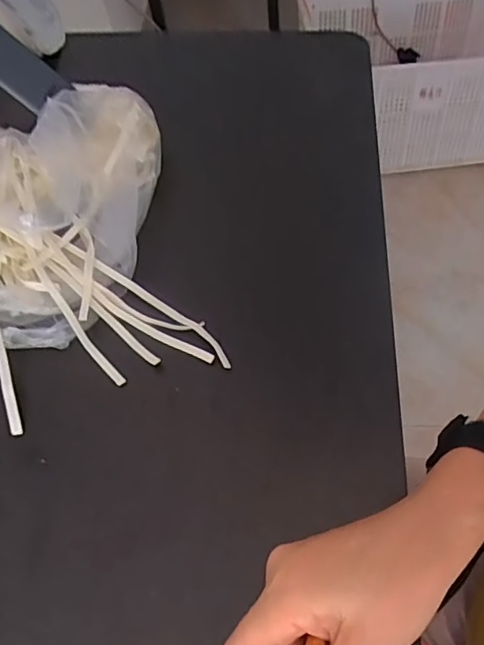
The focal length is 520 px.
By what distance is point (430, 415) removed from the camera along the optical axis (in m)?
1.126

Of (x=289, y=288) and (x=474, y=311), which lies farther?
(x=474, y=311)

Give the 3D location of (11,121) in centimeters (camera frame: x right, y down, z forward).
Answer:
(-20.6, -17.5, 56.1)

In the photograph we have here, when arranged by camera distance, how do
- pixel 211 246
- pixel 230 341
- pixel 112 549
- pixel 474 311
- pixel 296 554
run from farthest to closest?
pixel 474 311 → pixel 230 341 → pixel 211 246 → pixel 112 549 → pixel 296 554

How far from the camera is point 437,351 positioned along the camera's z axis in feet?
3.951

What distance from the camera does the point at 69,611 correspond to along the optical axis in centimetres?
31.1

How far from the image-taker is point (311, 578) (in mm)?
211

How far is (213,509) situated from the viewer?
1.094 ft

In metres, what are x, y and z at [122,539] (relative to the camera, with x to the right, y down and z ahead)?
(-0.076, 0.139, 0.328)

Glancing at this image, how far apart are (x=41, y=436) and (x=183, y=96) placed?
502 mm

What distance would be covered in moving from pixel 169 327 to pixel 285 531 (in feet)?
0.631

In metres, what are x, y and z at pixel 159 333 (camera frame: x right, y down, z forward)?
(-0.064, 0.012, 0.438)

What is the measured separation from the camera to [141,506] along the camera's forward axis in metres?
0.335

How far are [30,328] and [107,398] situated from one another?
9.2 centimetres

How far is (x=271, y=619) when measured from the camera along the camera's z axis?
211 millimetres

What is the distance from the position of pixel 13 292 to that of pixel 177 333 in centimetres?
13.7

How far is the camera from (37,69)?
56.2cm

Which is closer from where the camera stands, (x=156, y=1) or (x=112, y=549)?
(x=112, y=549)

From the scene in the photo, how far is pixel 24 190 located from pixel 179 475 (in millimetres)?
301

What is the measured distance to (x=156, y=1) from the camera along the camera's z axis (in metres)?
2.257

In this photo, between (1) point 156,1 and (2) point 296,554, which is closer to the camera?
(2) point 296,554

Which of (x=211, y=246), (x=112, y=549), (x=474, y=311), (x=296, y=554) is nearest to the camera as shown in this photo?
(x=296, y=554)

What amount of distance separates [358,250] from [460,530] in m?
0.421
